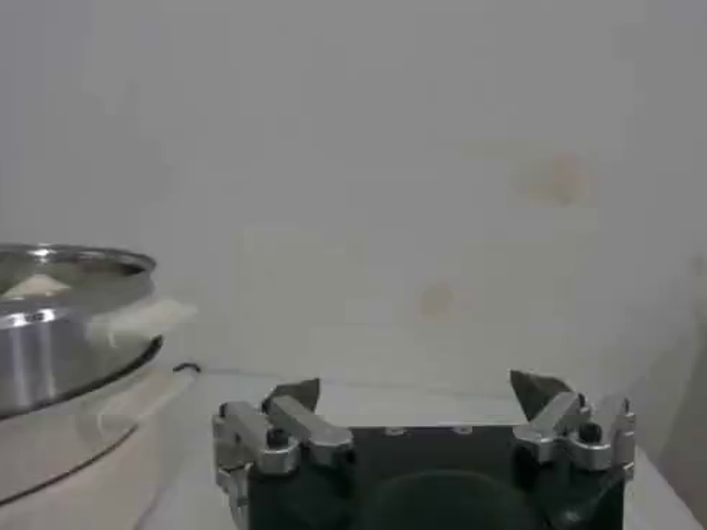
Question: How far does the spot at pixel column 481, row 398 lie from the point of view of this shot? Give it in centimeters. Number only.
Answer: 66.4

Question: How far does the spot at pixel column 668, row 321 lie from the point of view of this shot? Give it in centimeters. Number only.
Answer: 61.8

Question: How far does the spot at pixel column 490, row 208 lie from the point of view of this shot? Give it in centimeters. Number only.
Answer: 64.4

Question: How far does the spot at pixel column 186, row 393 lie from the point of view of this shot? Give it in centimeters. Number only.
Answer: 67.6

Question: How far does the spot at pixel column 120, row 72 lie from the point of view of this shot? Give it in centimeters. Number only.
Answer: 71.9

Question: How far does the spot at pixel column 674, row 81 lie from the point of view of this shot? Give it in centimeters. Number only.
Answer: 57.5

